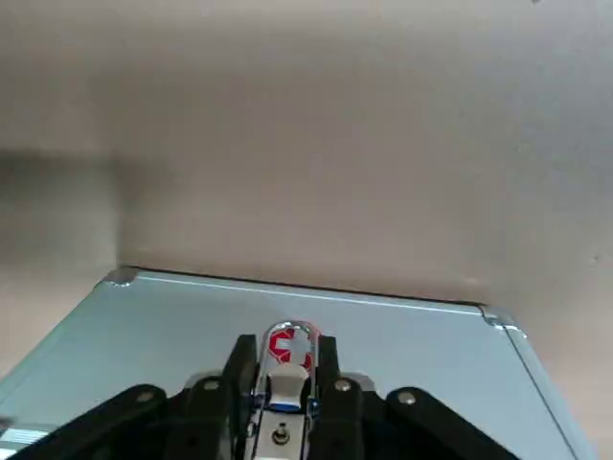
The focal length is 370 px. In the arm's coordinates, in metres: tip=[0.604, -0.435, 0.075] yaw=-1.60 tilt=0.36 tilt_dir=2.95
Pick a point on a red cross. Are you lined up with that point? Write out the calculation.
Red cross: pixel (285, 343)
Where the gripper would land: (288, 355)
Offset right in the picture ≈ -0.004 m
Offset up in the picture ≈ -0.010 m (measured in the arm's xy plane; from this camera angle, the point appears above the landing spot)
Picture right, in the arm's axes = (cos(yaw), sin(yaw)) = (cos(-1.60), sin(-1.60)) = (-0.029, -1.000)
Picture up, in the arm's axes = (-sin(yaw), cos(yaw)) = (1.000, -0.029)
Move = offset right * picture right + offset up * picture up = -0.004 * (-0.029, -1.000) + (-0.010) * (1.000, -0.029) = (-0.010, 0.004) m
Target = tip + move = (0.604, -0.435) + (-0.010, 0.004) = (0.594, -0.431) m
Distance to move = sqrt((-0.010)^2 + 0.004^2) = 0.011 m
Lined up (within 0.02 m)? 0.011 < 0.02, so yes
